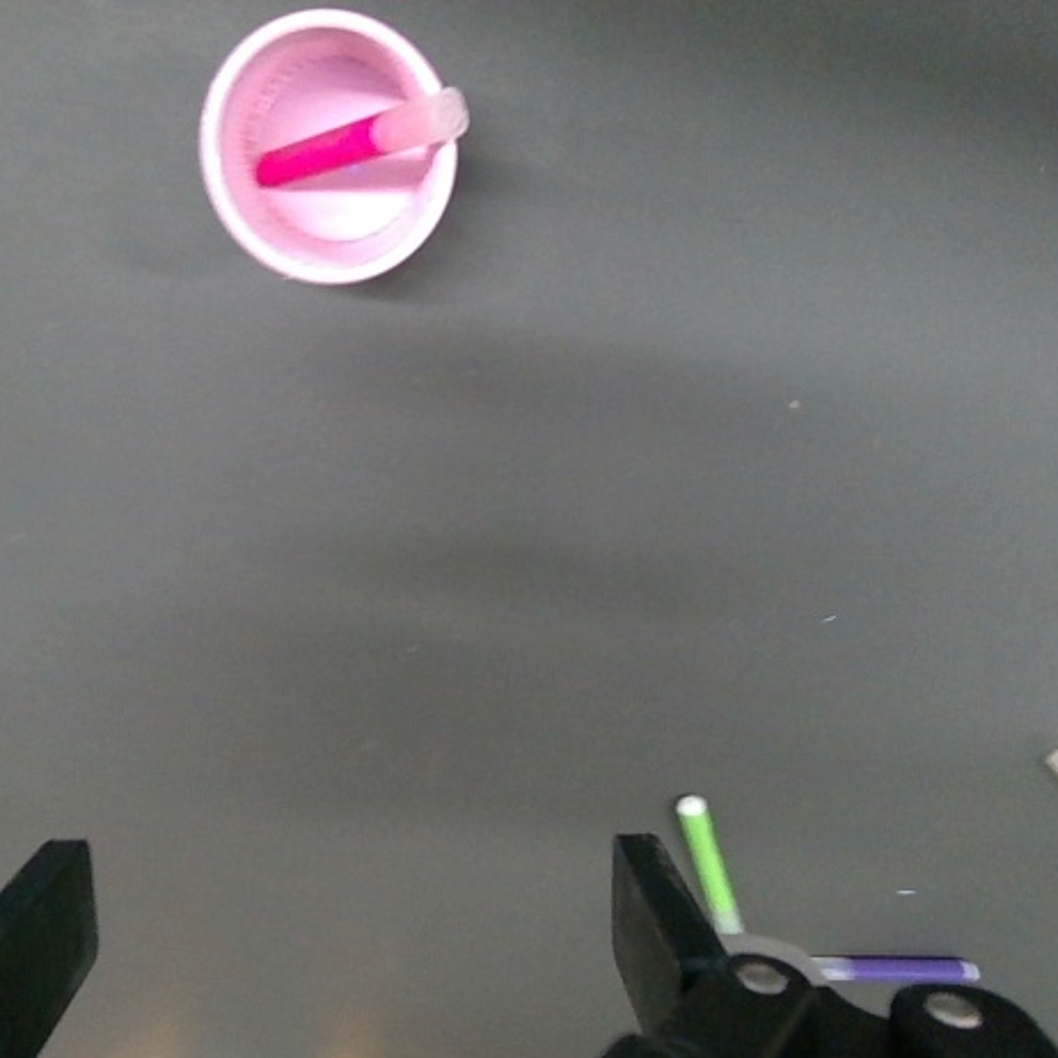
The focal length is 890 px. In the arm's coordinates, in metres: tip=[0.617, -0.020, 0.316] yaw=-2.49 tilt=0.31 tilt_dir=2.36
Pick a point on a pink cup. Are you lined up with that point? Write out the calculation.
Pink cup: pixel (317, 69)
Spot straight below the gripper: (362, 444)
Error right in the picture ≈ -0.013 m
Error up in the picture ≈ 0.171 m
Picture right, in the arm's axes = (cos(yaw), sin(yaw)) = (cos(-2.49), sin(-2.49)) = (-0.795, -0.606)
Picture up, in the arm's axes = (-sin(yaw), cos(yaw)) = (0.606, -0.795)
Move = error right × picture right + error up × picture up = -0.013 × (-0.795, -0.606) + 0.171 × (0.606, -0.795) = (0.114, -0.128) m
New position = tip + move = (0.617, -0.020) + (0.114, -0.128) = (0.731, -0.148) m
Distance to move = √(0.114² + (-0.128)²) = 0.171 m
Lined up (within 0.02 m)? 0.171 ≥ 0.02, so no
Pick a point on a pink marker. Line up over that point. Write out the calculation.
Pink marker: pixel (433, 120)
Spot straight below the gripper: (362, 444)
Error right in the picture ≈ 0.031 m
Error up in the picture ≈ 0.144 m
Picture right, in the arm's axes = (cos(yaw), sin(yaw)) = (cos(-2.49), sin(-2.49)) = (-0.795, -0.606)
Picture up, in the arm's axes = (-sin(yaw), cos(yaw)) = (0.606, -0.795)
Move = error right × picture right + error up × picture up = 0.031 × (-0.795, -0.606) + 0.144 × (0.606, -0.795) = (0.063, -0.133) m
New position = tip + move = (0.617, -0.020) + (0.063, -0.133) = (0.680, -0.153) m
Distance to move = √(0.063² + (-0.133)²) = 0.147 m
Lined up before moving (within 0.02 m)? 0.147 ≥ 0.02, so no
